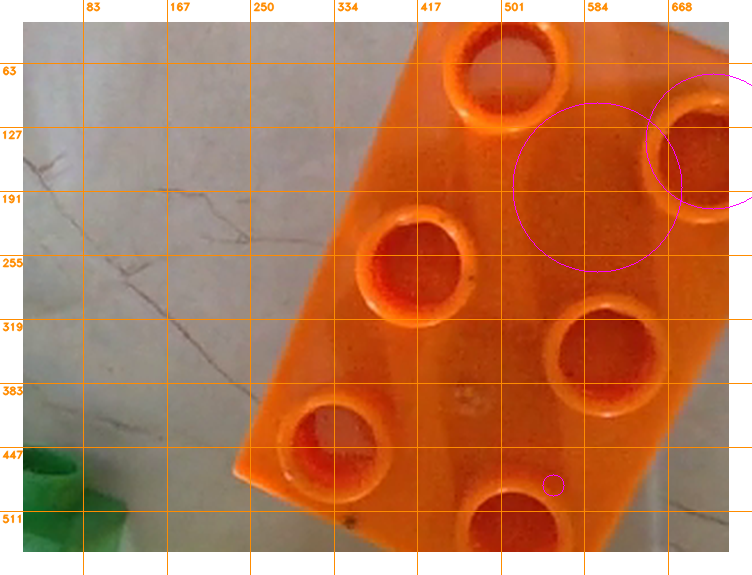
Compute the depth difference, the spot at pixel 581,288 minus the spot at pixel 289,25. -0.9 in
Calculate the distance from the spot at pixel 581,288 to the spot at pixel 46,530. 2.3 in
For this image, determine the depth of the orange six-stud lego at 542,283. 2.7 in
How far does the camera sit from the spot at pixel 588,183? 2.7 in
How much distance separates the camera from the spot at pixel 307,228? 3.7 in
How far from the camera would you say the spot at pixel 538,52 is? 2.8 in
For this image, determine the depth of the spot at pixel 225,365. 3.8 in
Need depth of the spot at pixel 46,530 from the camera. 3.5 in
